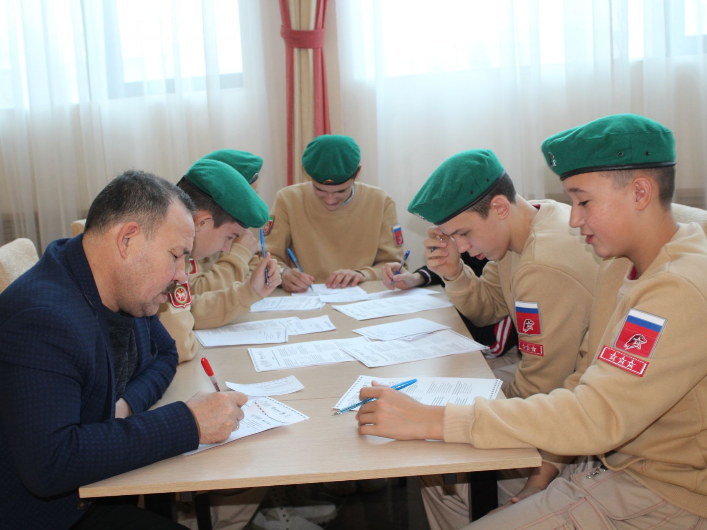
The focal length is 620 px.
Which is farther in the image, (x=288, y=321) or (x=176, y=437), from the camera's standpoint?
(x=288, y=321)

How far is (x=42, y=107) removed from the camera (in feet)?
12.6

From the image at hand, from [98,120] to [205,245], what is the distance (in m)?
2.16

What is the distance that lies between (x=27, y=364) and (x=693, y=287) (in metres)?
1.20

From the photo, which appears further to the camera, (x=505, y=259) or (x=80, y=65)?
(x=80, y=65)

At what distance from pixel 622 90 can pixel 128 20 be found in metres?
2.86

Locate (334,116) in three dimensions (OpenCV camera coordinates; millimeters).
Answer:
(-114, -871, 3642)

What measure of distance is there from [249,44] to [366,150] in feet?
3.01

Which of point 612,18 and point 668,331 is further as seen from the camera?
point 612,18

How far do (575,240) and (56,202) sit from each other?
3339 millimetres

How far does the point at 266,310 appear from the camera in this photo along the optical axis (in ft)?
7.62

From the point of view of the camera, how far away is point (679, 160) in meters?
3.40

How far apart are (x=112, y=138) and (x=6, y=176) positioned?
0.74m

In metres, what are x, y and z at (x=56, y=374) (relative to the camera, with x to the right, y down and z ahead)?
(-0.52, 0.19, 1.09)

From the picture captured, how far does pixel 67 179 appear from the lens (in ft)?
12.8

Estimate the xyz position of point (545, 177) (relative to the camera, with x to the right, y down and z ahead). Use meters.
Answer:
(1.08, -0.49, 3.49)

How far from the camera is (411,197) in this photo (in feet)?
11.9

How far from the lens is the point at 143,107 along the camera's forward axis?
12.4ft

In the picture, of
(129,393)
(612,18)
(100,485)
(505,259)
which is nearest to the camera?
(100,485)

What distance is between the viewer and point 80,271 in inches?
49.1

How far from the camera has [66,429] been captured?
42.5 inches

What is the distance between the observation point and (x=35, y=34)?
377 centimetres

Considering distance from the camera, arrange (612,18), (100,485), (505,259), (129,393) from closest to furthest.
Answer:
(100,485) < (129,393) < (505,259) < (612,18)
